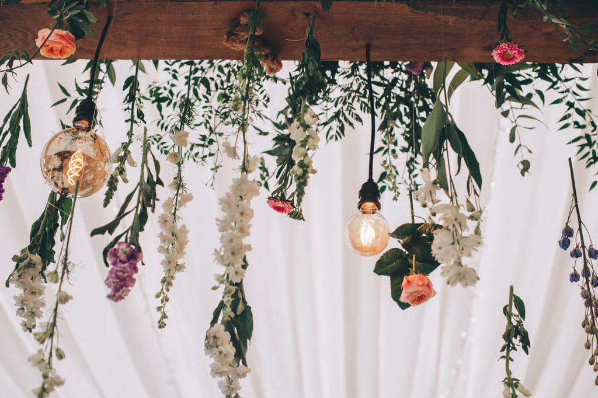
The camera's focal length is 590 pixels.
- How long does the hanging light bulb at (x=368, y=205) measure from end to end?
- That's around 41.1 cm.
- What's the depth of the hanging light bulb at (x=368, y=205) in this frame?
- Its depth is about 116.6 cm.
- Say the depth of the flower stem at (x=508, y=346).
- It's 99.0 cm away.
